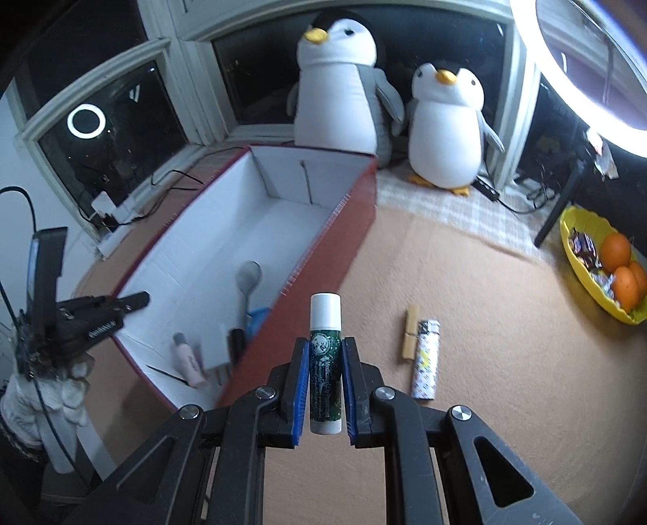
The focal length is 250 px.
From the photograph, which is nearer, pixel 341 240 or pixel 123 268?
pixel 341 240

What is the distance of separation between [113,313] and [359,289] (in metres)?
0.257

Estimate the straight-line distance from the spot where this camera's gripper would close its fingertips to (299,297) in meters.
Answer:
0.068

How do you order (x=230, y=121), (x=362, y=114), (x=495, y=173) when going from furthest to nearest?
1. (x=230, y=121)
2. (x=495, y=173)
3. (x=362, y=114)

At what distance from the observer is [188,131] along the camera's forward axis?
0.539 metres

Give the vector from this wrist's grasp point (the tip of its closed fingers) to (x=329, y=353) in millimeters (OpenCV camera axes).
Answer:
(1, -4, -23)

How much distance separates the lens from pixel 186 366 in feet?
0.756

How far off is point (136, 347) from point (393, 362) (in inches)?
10.42

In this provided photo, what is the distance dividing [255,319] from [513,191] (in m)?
0.481

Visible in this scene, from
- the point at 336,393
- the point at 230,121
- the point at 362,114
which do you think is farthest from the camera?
the point at 230,121

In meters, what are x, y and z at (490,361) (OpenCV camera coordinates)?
(0.175, 0.086, 0.211)

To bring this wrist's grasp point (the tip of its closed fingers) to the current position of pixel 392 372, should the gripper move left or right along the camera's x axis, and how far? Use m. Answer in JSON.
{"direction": "right", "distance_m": 0.065}

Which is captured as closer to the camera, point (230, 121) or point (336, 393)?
point (336, 393)

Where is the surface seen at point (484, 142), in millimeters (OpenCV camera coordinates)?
(245, -212, 281)

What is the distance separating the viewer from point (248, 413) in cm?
6.5

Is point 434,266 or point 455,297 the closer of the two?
point 455,297

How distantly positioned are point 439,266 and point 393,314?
8.9cm

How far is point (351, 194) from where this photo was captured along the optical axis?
21.9 centimetres

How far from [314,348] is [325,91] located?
1.197ft

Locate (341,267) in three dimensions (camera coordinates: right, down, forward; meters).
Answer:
(0.017, -0.014, 0.260)

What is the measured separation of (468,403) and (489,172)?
398 millimetres

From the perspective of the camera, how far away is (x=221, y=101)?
0.503 m

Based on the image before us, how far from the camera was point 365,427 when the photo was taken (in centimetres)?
6.4

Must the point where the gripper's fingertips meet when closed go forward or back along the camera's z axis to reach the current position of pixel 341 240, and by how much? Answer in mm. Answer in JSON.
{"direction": "forward", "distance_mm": 106}

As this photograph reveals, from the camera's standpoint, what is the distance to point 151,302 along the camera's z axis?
0.821 ft

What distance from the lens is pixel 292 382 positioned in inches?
3.25

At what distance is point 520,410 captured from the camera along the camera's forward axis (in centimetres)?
17.4
